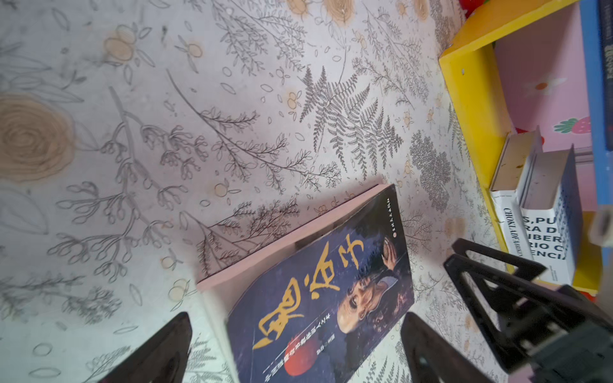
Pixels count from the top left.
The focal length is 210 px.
The camera is separated from the spot at (443, 41) by 34.1 centimeters.
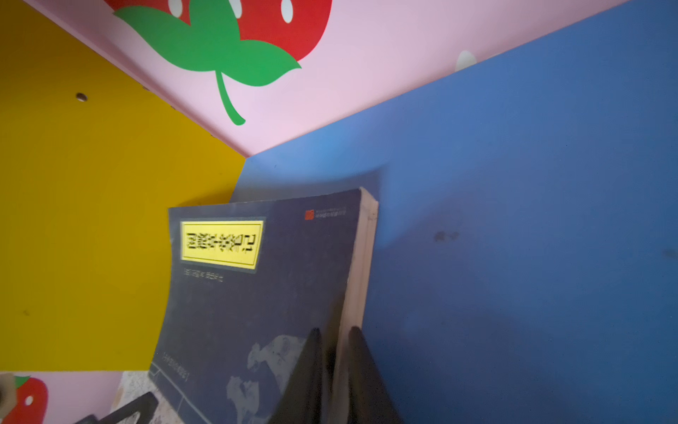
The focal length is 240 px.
The camera is separated from the spot at (365, 348) by 8.0 centimeters.
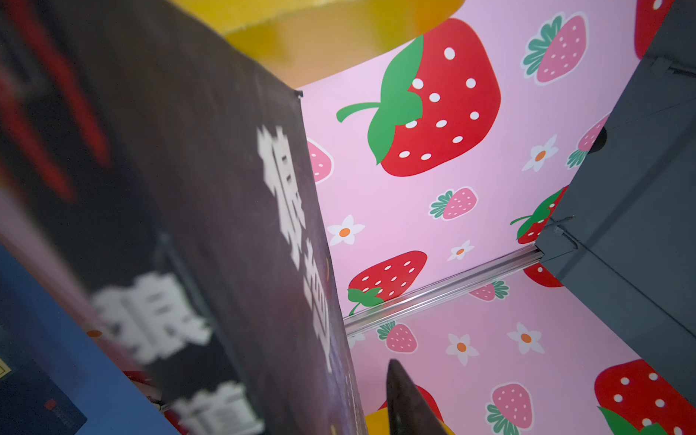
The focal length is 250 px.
The camera is separated from the spot at (480, 334) by 55.5 centimeters.
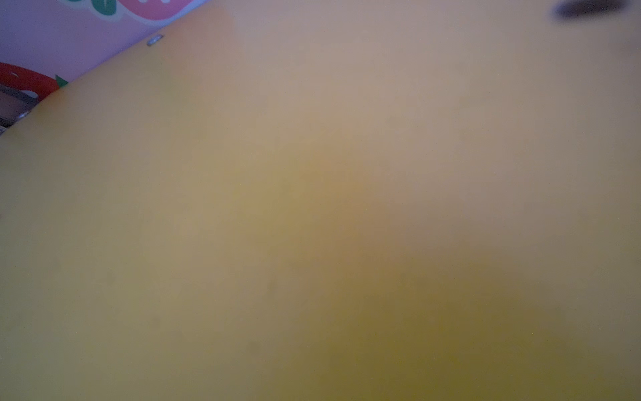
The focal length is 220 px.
The camera is separated from the spot at (52, 66) by 17.6 centimeters.
